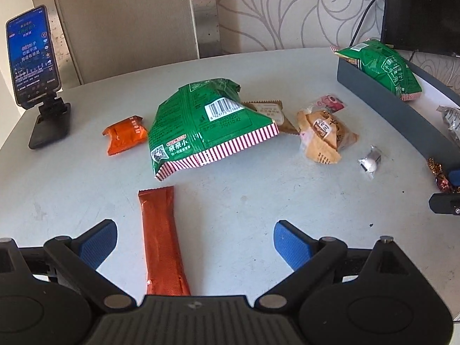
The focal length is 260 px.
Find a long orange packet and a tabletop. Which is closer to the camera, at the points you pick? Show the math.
Long orange packet: at (161, 240), depth ~ 18.8 cm
Tabletop: at (267, 195), depth ~ 22.4 cm
Compare the depths: 18.8 < 22.4
Closer to the camera: long orange packet
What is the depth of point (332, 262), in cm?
7.5
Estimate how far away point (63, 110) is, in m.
0.397
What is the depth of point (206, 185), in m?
0.242
